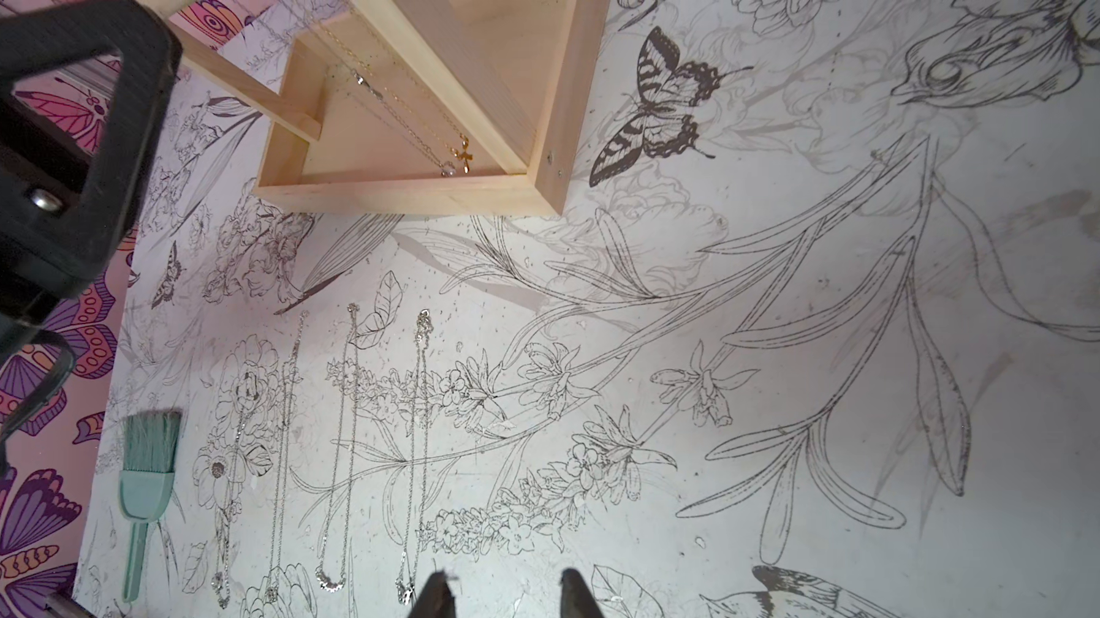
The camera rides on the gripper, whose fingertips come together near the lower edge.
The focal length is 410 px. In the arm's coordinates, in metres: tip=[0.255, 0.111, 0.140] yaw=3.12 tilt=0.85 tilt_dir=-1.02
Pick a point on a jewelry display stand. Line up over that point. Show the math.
Jewelry display stand: pixel (518, 37)
Where the gripper would land: (642, 523)
Offset right in the image ≈ -0.062 m
Offset up in the image ≈ 0.300 m
Image right, in the arm's axes = (cos(yaw), sin(yaw)) = (cos(3.12), sin(3.12)) = (-1.000, 0.022)
Image up, in the arm's axes = (-sin(yaw), cos(yaw)) = (-0.022, -1.000)
Move = offset right * image right + offset up * image up = -0.062 * (-1.000, 0.022) + 0.300 * (-0.022, -1.000) = (0.055, -0.301) m
New position = tip + move = (0.255, 0.111) + (0.055, -0.301) = (0.310, -0.190) m
Distance to move = sqrt(0.055^2 + (-0.301)^2) = 0.306 m
Lined up before moving (within 0.02 m)? 0.306 >= 0.02, so no
